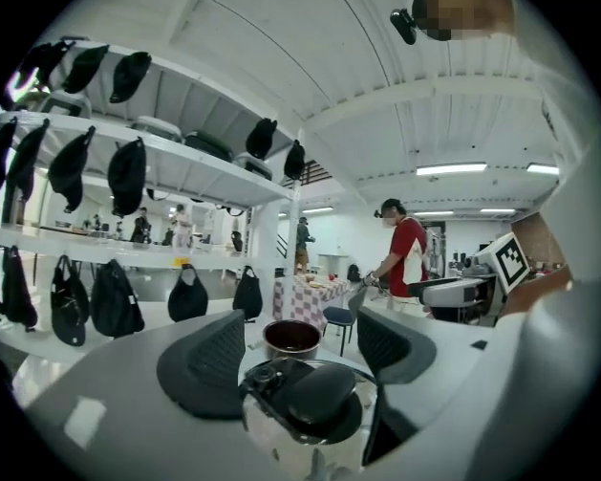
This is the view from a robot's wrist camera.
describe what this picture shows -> A fisheye view from a gripper over a pot and a shiny lid-like object, with black bags hanging on white shelves at left and people working in a large white room.
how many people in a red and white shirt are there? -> just one
Estimate how far from the lens the dark pot at 291,337 is. Give it in m. Roughly is fine. -> 0.6 m
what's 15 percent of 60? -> 15 percent of 60 is 9.
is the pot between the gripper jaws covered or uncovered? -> uncovered
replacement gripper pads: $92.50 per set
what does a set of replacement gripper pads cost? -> $92.50
